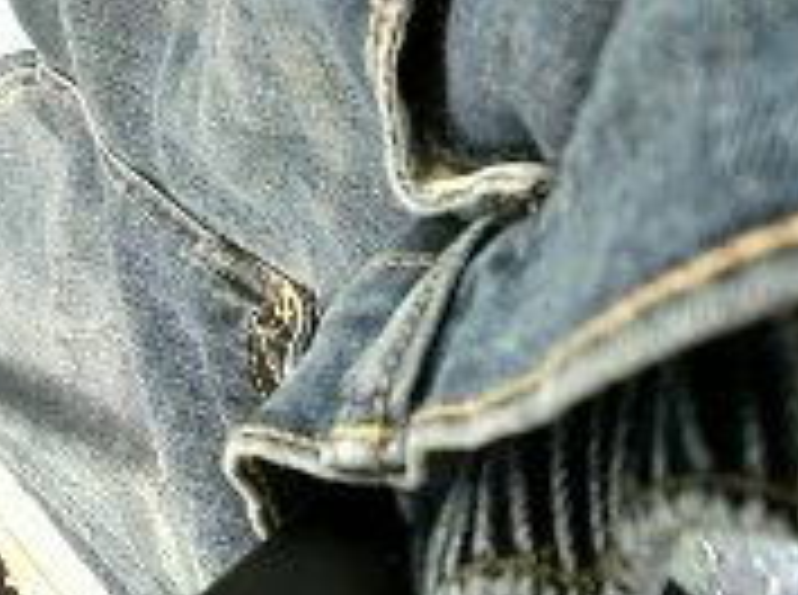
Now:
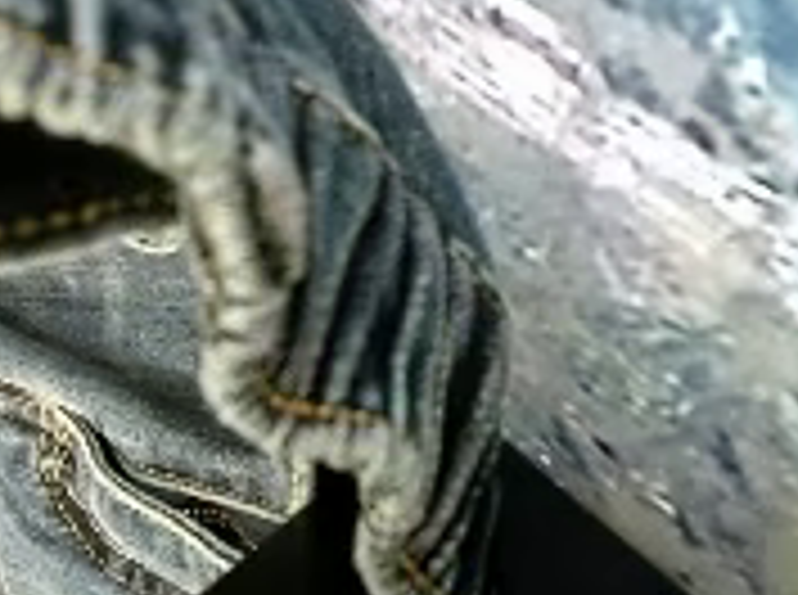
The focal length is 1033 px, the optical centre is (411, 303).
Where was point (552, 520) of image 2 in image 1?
on the gripper
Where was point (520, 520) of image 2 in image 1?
on the gripper
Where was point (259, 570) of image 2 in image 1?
on the gripper
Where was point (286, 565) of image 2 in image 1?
on the gripper
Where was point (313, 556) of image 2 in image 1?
on the gripper
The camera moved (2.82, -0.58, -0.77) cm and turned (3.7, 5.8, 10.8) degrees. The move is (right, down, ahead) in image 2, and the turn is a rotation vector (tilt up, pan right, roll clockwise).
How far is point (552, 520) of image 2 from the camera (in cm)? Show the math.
In image 1: it moves with the camera, so can't triangulate
Depth ≈ 14.8 cm
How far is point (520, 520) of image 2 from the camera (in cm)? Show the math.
In image 1: it moves with the camera, so can't triangulate
Depth ≈ 14.8 cm
